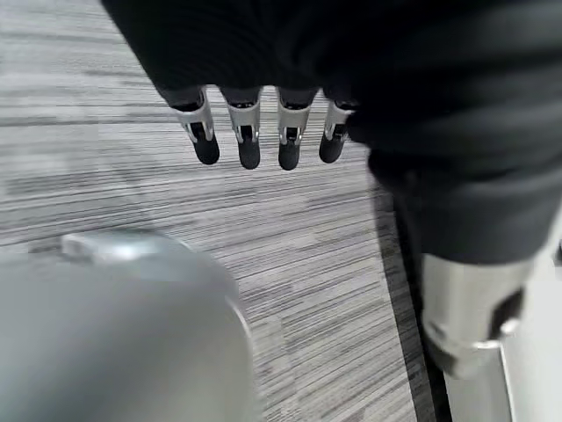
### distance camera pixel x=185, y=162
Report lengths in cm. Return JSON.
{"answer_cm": 63.4}

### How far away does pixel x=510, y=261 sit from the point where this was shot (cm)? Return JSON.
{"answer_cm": 7.1}

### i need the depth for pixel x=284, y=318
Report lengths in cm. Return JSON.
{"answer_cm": 71.5}

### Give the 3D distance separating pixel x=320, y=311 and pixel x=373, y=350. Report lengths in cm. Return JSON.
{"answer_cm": 23.5}

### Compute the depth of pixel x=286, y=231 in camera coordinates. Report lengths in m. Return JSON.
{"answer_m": 0.738}

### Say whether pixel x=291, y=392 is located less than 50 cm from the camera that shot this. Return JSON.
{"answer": false}

